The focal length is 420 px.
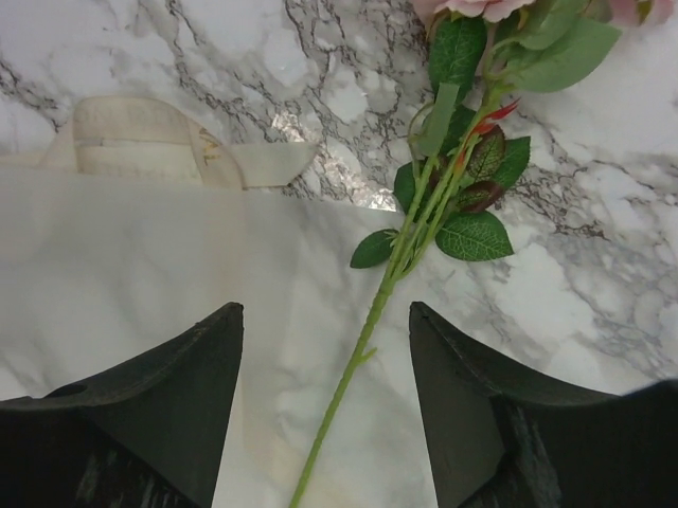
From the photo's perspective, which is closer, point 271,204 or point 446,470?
point 446,470

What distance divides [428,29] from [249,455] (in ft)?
0.89

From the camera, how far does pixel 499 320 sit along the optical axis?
238mm

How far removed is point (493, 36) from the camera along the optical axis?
0.633 ft

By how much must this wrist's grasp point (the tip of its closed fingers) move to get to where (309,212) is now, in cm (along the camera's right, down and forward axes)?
(-1.3, -4.5, 9.4)

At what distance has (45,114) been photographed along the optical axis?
254mm

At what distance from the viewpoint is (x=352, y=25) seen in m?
0.23

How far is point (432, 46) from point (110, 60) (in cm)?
19.1

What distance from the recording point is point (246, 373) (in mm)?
251

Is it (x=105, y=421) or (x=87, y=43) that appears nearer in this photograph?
(x=105, y=421)

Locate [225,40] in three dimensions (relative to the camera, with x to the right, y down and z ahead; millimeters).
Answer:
(-69, -127, 242)

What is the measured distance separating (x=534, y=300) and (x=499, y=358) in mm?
163

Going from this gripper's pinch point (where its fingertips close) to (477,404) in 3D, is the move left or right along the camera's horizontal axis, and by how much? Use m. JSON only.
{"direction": "right", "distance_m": 0.029}

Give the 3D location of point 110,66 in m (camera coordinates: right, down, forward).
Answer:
(-0.140, -0.115, 0.249)

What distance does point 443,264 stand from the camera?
23.8 cm

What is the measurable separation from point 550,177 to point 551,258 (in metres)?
0.05

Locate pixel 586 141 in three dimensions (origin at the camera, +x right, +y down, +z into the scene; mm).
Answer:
(136, -64, 228)

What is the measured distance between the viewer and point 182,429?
0.09 meters

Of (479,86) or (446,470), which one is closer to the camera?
(446,470)

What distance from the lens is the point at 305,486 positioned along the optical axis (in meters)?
0.25

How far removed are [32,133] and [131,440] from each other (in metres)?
0.27

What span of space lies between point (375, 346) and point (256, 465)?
10.5 cm

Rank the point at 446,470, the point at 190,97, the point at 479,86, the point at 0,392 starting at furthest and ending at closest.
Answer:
the point at 0,392, the point at 190,97, the point at 479,86, the point at 446,470

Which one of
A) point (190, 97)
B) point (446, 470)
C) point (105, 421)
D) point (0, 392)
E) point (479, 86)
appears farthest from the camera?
point (0, 392)

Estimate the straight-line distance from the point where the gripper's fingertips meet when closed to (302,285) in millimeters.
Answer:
98

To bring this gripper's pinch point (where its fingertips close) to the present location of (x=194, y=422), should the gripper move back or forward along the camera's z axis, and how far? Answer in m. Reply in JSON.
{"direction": "back", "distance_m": 0.052}

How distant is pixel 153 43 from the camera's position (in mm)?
246
